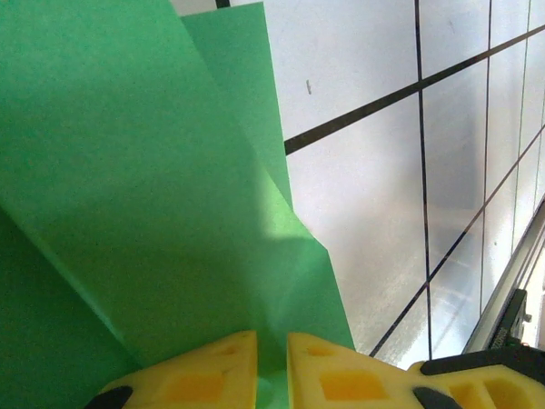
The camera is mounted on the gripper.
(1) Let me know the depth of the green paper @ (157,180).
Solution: 6.5 centimetres.
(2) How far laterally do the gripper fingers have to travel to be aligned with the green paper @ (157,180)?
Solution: Left 2.1 centimetres.
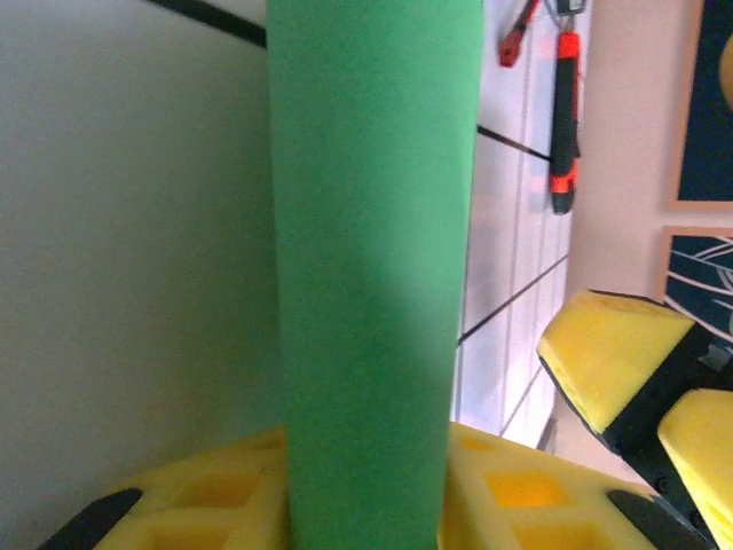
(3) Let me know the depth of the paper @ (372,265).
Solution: 4.5 centimetres.
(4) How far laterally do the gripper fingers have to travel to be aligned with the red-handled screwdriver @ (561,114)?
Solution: Right 15.6 centimetres.
